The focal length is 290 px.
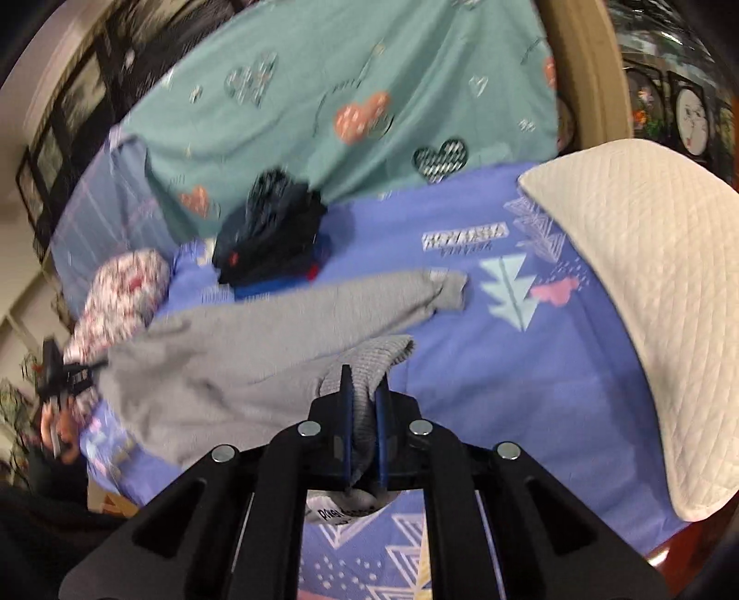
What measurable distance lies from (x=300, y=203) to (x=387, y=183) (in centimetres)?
28.3

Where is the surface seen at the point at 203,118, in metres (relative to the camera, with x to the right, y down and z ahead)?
(-0.459, -0.520, 0.584)

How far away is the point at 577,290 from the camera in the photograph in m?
0.34

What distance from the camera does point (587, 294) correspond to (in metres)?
0.33

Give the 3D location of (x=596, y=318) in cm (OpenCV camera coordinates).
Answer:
(32.0, 2.3, 29.8)

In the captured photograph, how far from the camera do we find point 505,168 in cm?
57.7

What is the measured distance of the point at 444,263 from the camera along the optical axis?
19.49 inches

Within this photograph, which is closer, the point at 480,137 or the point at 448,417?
the point at 448,417

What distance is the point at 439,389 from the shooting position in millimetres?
328

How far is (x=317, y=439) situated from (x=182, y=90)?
0.94 metres

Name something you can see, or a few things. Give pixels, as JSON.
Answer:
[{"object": "white quilted pillow", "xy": [647, 300]}]

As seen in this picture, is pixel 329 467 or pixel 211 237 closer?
pixel 329 467

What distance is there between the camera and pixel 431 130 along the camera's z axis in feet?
1.97

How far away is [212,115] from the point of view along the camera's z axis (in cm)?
58.1

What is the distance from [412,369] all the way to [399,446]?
0.30 meters

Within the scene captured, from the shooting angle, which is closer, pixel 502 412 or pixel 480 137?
pixel 502 412

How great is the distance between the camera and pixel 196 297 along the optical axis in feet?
2.30

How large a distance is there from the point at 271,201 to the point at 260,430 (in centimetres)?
40.6
